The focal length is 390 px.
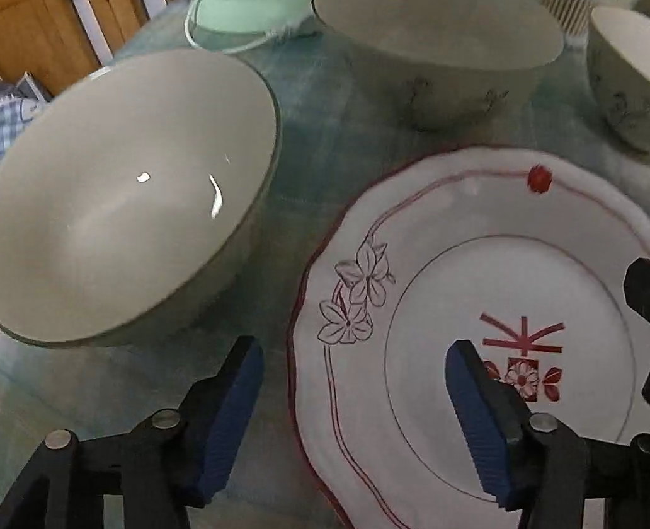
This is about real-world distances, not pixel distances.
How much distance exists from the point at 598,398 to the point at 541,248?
0.237 feet

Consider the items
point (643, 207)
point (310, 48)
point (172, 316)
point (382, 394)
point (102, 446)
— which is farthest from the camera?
point (310, 48)

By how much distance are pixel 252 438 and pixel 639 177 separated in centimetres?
26.2

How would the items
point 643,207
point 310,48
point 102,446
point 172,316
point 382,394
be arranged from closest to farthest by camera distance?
1. point 102,446
2. point 172,316
3. point 382,394
4. point 643,207
5. point 310,48

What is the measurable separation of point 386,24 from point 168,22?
221 millimetres

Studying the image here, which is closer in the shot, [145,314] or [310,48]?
[145,314]

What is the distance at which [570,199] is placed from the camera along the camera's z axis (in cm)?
14.6

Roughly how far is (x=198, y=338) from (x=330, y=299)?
0.214 ft

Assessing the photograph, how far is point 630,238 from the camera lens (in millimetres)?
134

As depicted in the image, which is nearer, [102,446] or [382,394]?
[102,446]

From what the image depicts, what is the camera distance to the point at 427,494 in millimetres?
109

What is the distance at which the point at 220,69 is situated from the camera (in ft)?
0.422

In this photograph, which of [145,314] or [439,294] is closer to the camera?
[145,314]

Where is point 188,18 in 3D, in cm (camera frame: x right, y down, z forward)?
(-11.8, -20.1, 26.0)

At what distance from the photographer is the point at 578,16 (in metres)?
0.216

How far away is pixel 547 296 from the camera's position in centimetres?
14.6

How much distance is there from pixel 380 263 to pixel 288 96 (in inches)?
5.35

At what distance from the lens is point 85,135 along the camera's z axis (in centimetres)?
13.8

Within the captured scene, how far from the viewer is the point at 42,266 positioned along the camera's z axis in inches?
4.92

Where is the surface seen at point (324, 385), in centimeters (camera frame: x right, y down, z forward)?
(0.0, 3.7, 11.6)

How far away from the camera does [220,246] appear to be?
91 mm

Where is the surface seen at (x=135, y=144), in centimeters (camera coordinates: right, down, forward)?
(-8.3, -5.1, 14.8)

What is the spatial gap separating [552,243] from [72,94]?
226mm
